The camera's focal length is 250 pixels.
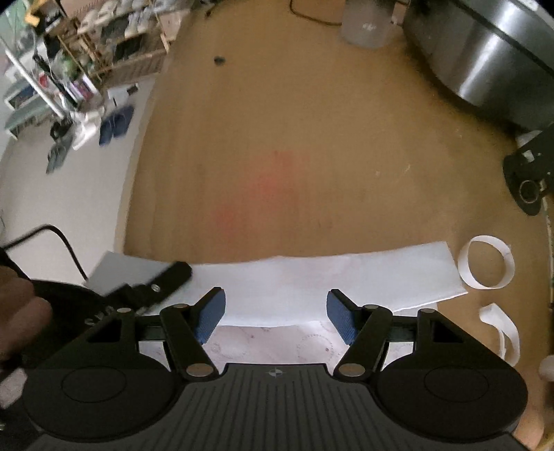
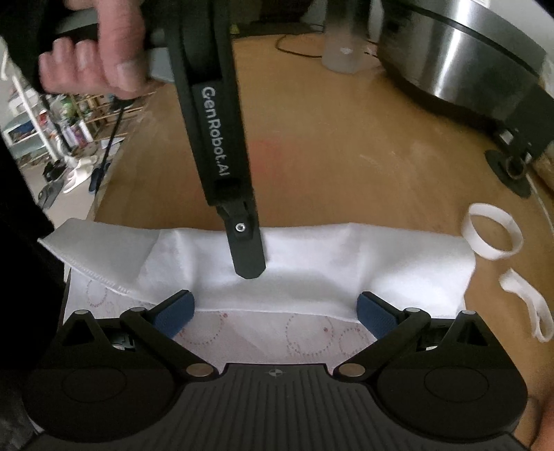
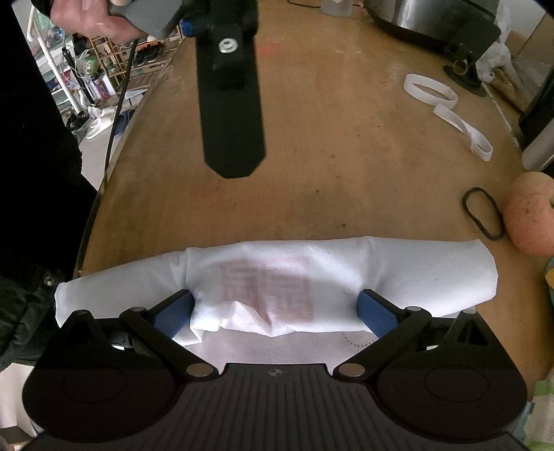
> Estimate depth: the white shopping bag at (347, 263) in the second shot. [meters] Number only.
0.135
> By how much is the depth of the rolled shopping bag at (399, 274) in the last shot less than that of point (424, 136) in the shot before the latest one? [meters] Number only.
0.131
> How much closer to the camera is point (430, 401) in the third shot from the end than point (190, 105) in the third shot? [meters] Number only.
0.180
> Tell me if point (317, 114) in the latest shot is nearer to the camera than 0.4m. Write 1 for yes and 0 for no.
1
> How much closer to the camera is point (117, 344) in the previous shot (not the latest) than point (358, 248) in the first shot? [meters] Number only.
0.126
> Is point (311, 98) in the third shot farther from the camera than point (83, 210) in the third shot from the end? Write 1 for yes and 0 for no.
0
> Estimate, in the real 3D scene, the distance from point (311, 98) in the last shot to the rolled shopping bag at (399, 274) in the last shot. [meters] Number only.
0.185
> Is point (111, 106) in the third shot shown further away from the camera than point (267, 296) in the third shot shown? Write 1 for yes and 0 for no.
1
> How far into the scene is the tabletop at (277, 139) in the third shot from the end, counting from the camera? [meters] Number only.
0.238
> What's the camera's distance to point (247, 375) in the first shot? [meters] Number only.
0.054
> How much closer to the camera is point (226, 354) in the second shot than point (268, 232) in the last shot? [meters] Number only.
0.034
